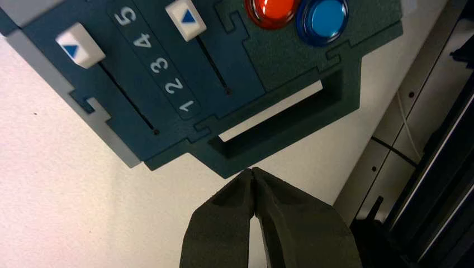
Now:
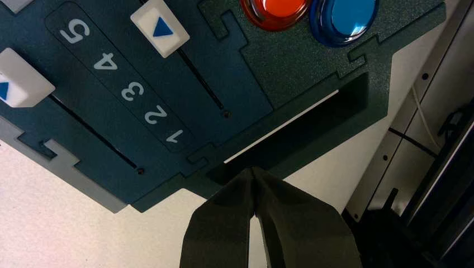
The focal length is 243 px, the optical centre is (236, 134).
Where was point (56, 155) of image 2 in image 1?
[94, 111]
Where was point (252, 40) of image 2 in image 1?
[252, 35]
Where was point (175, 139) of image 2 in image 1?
[186, 108]
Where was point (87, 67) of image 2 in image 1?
[129, 43]
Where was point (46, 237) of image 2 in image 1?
[58, 204]
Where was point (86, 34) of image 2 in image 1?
[133, 19]
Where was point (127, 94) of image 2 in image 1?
[154, 67]
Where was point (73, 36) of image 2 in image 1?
[123, 19]
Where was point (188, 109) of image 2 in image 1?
[199, 84]
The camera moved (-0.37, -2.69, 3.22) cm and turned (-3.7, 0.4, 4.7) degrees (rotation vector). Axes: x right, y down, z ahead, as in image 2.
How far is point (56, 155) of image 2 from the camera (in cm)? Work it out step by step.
Match in image 1: (94, 111)
Lens distortion: small
Without the rotation = (94, 111) rotated by (3.7, -0.4, -4.7) degrees = (89, 107)
Shift in y = 107 - 155 = -48 px
Pixels from centre = 107 - 134 = -27 px
Depth = (focal length * move down - pixels from centre * move ahead) / shift = (243 * (-2.69) - (-27) * 3.22) / (-48) = (-653.67 - (-86.94)) / (-48) = -566.73 / (-48) = 11.8 cm
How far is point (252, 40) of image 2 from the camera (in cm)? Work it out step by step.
Match in image 1: (252, 35)
Lens distortion: small
Without the rotation = (252, 35) rotated by (3.7, -0.4, -4.7) degrees = (242, 15)
Shift in y = 15 - 40 = -25 px
Pixels from centre = 15 - 134 = -119 px
Depth = (focal length * move down - pixels from centre * move ahead) / shift = (243 * (-2.69) - (-119) * 3.22) / (-25) = (-653.67 - (-383.18)) / (-25) = -270.49 / (-25) = 10.8 cm
